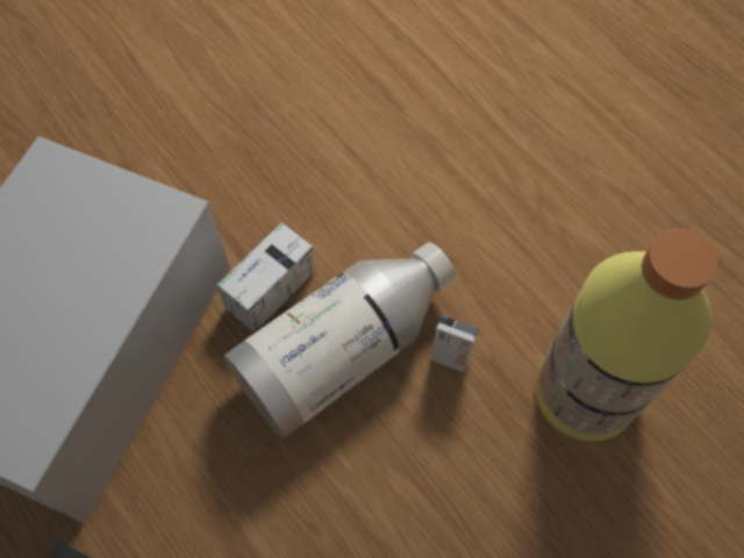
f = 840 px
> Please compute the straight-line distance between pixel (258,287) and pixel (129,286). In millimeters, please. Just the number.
86
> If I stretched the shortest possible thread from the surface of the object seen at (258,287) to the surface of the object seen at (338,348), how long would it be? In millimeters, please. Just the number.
16
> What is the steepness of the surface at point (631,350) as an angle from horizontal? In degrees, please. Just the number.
62
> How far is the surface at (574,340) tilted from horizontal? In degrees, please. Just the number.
90
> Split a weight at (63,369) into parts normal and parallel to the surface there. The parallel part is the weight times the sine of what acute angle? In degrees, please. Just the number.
0
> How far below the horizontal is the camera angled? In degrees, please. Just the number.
64
